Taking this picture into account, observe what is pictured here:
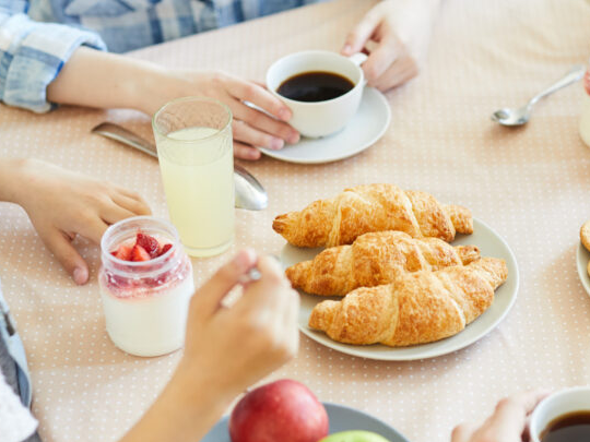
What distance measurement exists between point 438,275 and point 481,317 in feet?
0.22

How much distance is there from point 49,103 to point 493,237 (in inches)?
27.3

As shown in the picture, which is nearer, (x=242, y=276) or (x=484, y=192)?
(x=242, y=276)

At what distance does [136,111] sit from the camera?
4.52 feet

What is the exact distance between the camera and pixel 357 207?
108cm

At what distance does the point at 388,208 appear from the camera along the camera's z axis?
109cm

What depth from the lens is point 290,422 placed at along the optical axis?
31.8 inches

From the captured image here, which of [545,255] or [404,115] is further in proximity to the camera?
[404,115]

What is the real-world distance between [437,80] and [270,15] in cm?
38

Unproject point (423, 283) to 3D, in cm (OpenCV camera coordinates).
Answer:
(14, 7, 98)

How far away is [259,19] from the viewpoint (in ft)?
5.24

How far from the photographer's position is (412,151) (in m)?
1.28

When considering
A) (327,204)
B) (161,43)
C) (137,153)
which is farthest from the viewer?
(161,43)

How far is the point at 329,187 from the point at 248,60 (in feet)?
1.14

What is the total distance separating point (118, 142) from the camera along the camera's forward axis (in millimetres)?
1325

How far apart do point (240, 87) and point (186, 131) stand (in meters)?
0.14

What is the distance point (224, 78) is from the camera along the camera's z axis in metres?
1.29

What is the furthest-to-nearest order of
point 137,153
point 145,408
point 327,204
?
point 137,153 → point 327,204 → point 145,408

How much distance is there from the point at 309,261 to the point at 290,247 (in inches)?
2.0

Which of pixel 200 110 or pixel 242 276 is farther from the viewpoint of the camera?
pixel 200 110

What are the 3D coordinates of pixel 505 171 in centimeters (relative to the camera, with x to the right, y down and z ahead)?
(29, -7, 123)

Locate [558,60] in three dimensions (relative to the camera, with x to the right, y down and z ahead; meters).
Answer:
(0.42, -0.26, 1.42)

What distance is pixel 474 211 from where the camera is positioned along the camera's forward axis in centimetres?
116
